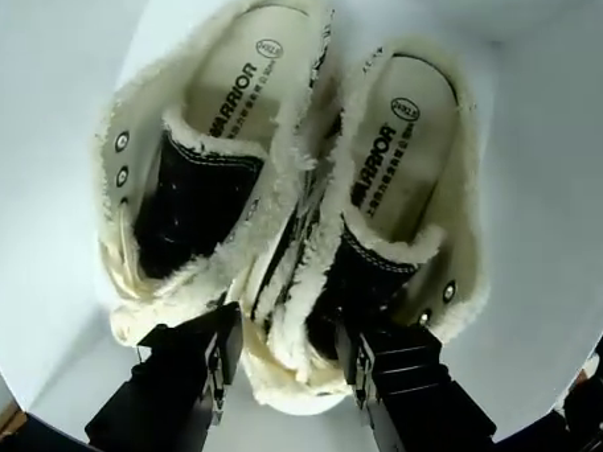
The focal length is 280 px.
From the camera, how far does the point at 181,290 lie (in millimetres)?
115

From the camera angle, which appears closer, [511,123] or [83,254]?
[511,123]

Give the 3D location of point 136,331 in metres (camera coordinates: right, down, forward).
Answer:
(-0.093, 0.061, 0.131)

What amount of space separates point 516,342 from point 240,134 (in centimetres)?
19.5

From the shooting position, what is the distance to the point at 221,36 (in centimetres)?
12.9

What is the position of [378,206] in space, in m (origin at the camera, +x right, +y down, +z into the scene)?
(0.045, -0.011, 0.158)

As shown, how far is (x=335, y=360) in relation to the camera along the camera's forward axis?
0.134 meters

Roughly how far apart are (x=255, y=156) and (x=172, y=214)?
4.9cm

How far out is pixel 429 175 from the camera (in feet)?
0.479

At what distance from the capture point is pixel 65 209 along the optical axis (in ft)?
0.508

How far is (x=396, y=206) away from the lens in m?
0.156

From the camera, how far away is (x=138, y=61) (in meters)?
0.164

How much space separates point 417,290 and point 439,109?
0.100 meters

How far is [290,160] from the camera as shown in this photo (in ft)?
0.312

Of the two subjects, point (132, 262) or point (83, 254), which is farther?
point (83, 254)

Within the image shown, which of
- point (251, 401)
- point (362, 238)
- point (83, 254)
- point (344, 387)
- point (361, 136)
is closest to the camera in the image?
point (362, 238)

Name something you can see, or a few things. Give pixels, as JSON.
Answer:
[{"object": "white box", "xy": [29, 147]}]

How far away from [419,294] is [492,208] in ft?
0.293
